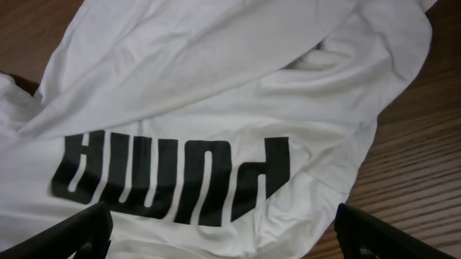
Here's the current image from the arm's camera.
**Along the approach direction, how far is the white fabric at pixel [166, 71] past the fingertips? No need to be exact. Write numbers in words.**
Seventeen centimetres.

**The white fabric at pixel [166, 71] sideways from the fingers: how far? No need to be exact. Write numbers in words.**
Left: six centimetres.

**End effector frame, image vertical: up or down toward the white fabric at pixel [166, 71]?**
Up.

